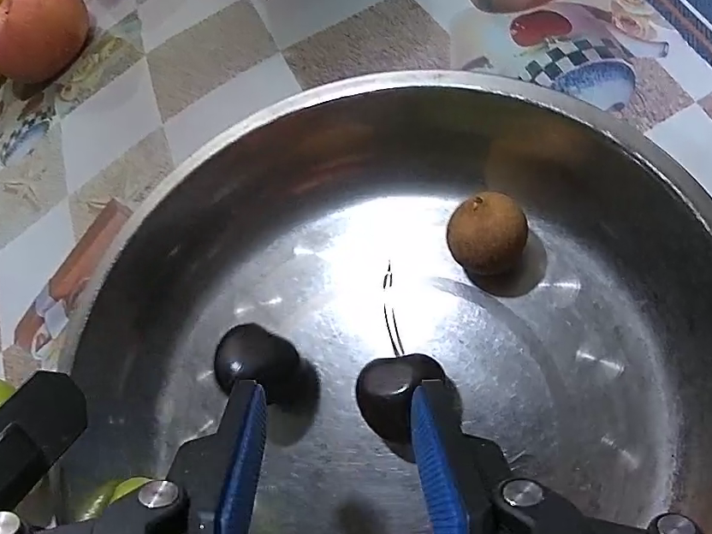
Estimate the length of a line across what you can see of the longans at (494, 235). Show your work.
True size ≈ 2.6 cm
Edges: (459, 264), (524, 211)
Apparent size = √((524 − 459)² + (264 − 211)²) = 84 px
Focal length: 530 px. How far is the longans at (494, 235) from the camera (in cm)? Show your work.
Distance = focal length × true size ÷ apparent size = 530 × 2.6 ÷ 84 = 16.4 cm
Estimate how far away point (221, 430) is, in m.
0.098
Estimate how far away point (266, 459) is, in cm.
17.1
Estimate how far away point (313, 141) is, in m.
0.181
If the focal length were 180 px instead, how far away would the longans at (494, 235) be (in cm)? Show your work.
Distance = focal length × true size ÷ apparent size = 180 × 2.6 ÷ 84 = 5.6 cm
